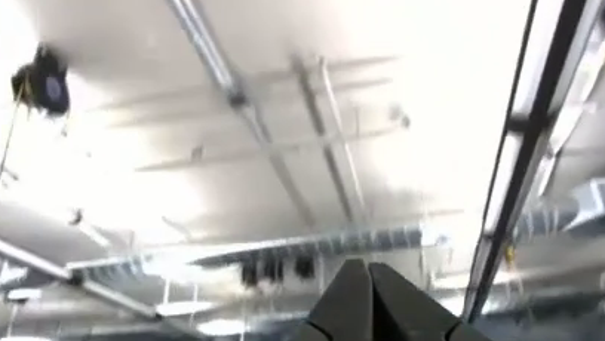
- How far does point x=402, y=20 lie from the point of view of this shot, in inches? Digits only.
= 89.0
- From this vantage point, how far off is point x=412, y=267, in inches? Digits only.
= 162.5
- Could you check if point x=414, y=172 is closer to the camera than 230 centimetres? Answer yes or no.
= no
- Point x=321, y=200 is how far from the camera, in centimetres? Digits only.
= 353.7
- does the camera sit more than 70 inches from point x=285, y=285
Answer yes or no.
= yes
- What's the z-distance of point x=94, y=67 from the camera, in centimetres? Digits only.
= 282.9
